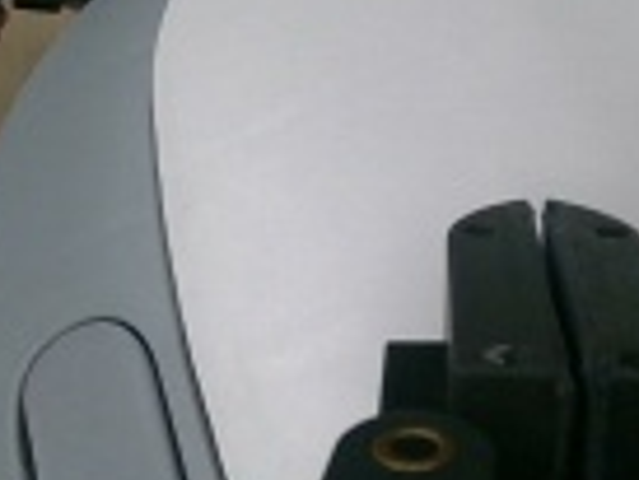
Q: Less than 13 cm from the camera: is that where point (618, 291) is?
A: yes
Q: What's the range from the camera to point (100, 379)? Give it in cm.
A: Estimated at 13.6 cm.
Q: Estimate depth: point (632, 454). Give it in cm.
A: Close to 7.3 cm.
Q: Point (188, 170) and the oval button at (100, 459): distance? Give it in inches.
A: Around 1.5 in.
